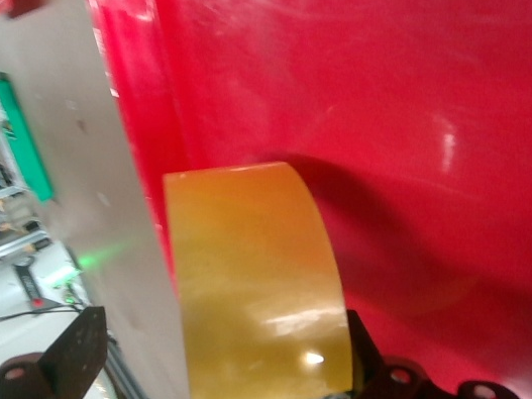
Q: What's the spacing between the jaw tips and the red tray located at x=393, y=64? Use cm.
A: 11.8 cm
